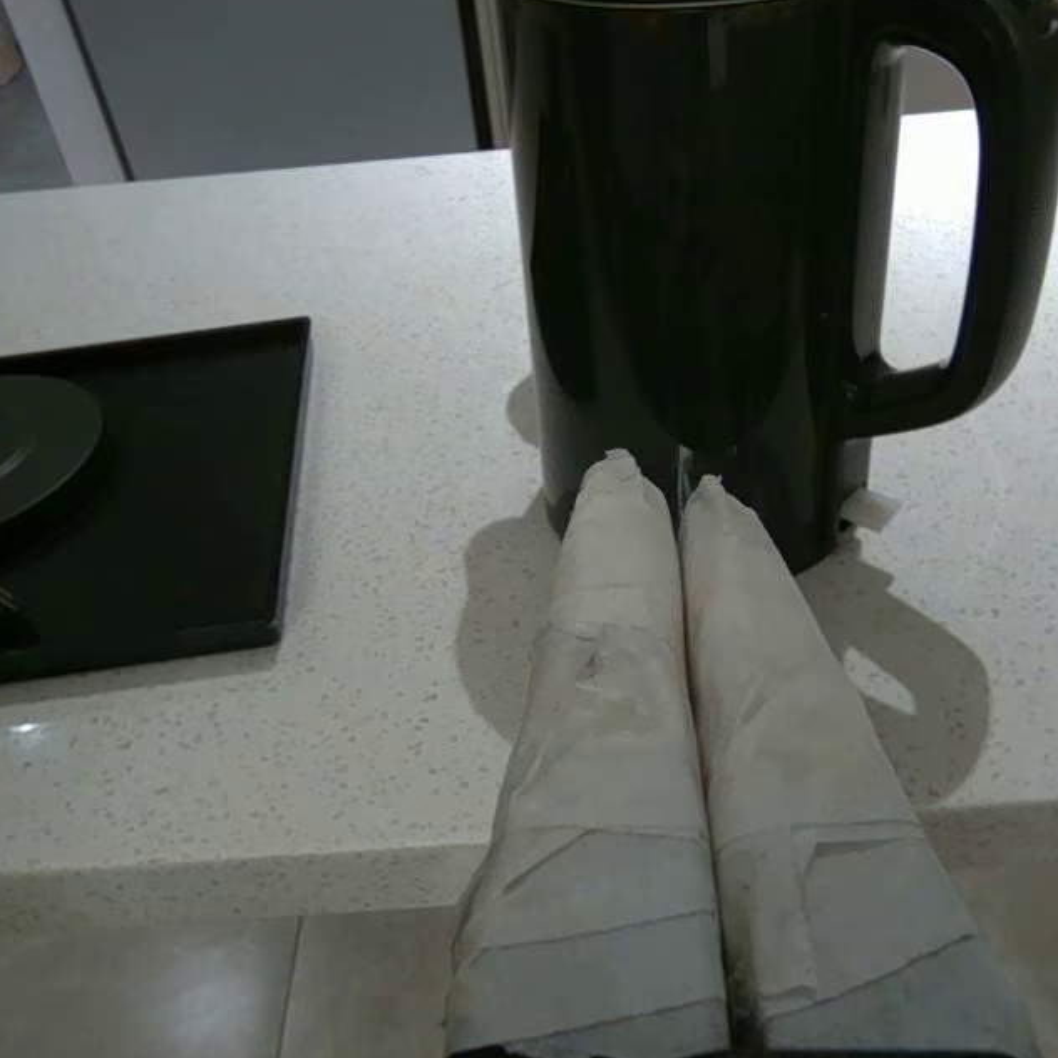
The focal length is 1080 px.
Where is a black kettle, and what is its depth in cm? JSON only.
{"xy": [705, 102], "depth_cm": 27.8}
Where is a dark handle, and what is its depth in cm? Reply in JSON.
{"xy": [914, 390], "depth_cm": 34.8}
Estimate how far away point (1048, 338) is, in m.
0.500
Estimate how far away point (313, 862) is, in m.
0.328
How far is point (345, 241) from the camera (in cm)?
63.5
